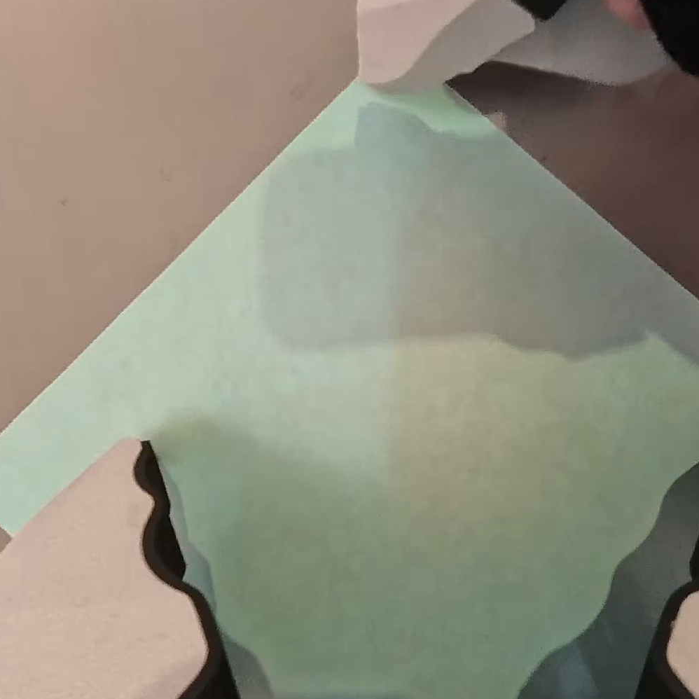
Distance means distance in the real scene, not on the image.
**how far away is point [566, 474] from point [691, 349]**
Best guess: 4.4cm.

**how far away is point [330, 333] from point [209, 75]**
Best guess: 7.5cm.

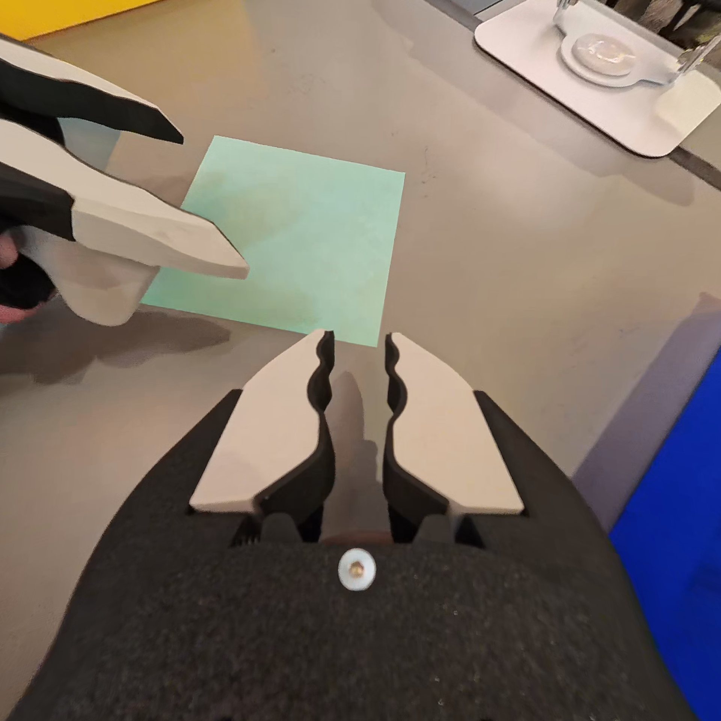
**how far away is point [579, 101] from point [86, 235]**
Best guess: 40.4cm.

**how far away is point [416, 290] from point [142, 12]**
Best guess: 37.2cm.

